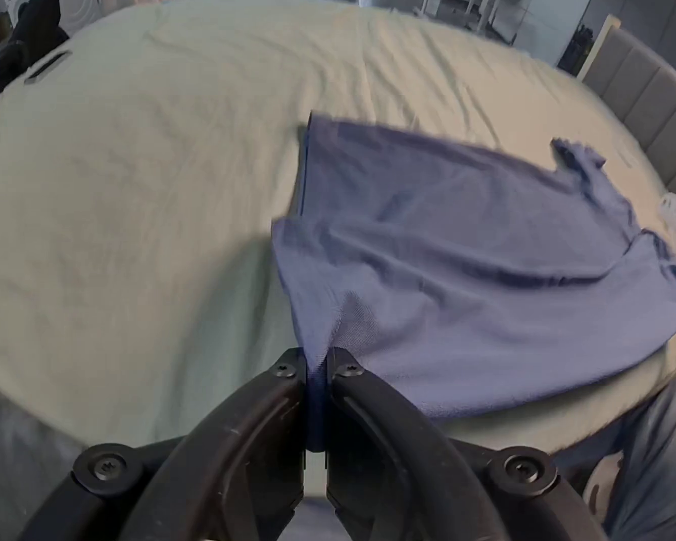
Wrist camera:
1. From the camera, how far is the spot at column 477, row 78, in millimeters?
475 mm or so.
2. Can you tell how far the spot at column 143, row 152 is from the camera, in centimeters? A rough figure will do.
About 25 cm from the camera.
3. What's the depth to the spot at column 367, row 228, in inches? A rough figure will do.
Looks like 9 in.
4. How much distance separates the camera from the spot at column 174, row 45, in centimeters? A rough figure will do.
Maybe 38 cm.
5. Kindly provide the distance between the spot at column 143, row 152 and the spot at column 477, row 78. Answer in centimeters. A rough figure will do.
It's about 63 cm.
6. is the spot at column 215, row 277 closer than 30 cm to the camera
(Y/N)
Y
